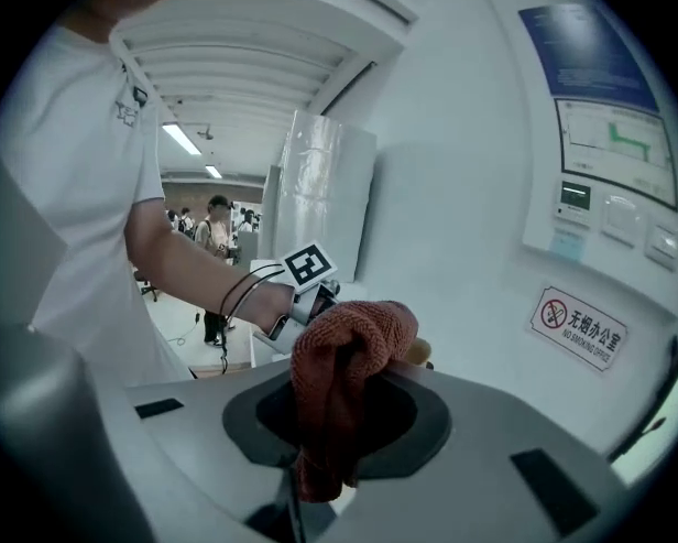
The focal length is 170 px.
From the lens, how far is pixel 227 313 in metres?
0.227

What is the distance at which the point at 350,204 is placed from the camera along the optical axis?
661 millimetres

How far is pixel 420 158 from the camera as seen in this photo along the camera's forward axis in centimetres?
51.6

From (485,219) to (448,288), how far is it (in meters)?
0.223

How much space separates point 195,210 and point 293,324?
6.516m

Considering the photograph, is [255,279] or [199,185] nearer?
[255,279]

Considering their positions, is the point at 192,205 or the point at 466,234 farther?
the point at 192,205

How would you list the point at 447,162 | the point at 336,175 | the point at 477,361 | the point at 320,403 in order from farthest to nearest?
the point at 336,175, the point at 447,162, the point at 477,361, the point at 320,403

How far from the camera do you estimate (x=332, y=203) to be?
2.071 ft

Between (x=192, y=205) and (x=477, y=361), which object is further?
(x=192, y=205)

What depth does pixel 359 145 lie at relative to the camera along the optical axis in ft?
1.951

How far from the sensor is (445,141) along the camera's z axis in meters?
0.424

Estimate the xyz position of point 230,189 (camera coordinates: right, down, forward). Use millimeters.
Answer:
(-3552, -2695, 4619)

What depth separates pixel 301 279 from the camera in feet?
0.708

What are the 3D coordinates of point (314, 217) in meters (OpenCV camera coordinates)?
(-0.095, -0.208, 0.622)

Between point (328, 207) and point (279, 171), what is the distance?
0.526m

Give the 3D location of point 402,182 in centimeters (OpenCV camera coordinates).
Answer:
(25.2, -35.6, 59.9)

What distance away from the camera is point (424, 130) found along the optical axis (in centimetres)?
48.5

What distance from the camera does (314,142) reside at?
1.733 feet

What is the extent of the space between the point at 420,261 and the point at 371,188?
1.443 ft

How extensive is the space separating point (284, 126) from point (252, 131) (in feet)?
2.036

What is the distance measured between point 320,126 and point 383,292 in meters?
0.705

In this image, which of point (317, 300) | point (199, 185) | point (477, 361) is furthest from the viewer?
point (199, 185)
